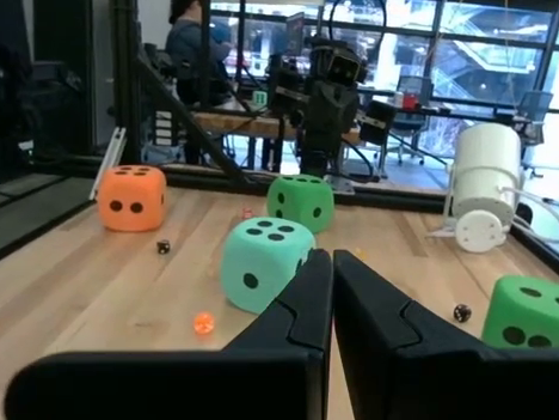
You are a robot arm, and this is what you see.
### Using depth, how far is point (223, 263) from point (68, 44)? (Unit: cm) Round it. Don't use digits.
Three hundred eighty-four centimetres

### Report the point-to-point distance between point (496, 113) and the teal die @ (266, 265). (Unit: cm) Round it. Don't use digits.
Four hundred thirty-four centimetres

### Give me the range from the camera to the teal die @ (266, 265). (Unit: cm) Round it. Don't use digits.
Thirty-eight centimetres

### How far is point (223, 263) from me, looking through this camera? (Unit: cm) Round it. Don't use digits.
Forty centimetres

### Tell me how far it is between point (498, 140) and point (235, 196). (Unit: cm) Round it. Don't use digits.
Forty-seven centimetres

### What is the true 3D distance from point (292, 218) to point (477, 101)? (Unit: cm) Round it. Don't use digits.
Four hundred seventeen centimetres

### Nearer to camera: point (477, 101), or point (292, 218)?
Point (292, 218)

### Given point (496, 113) and point (235, 196), return the one closer to the camera.
Point (235, 196)

